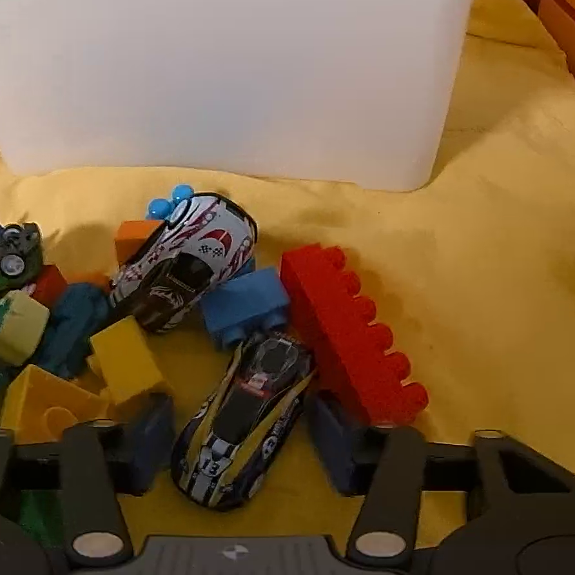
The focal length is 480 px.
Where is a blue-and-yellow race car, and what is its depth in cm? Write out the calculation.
Position in the image: (245, 419)
Endpoints: (192, 501), (298, 342)
Size in the image = sqrt((298 - 192)**2 + (501 - 342)**2) = 191 px
Physical size ~ 6.2 cm
Depth = focal length * physical size / size in the image = 480 * 6.2 / 191 = 15.6 cm
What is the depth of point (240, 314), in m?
0.172
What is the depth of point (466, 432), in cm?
14.5
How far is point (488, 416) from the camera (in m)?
0.147
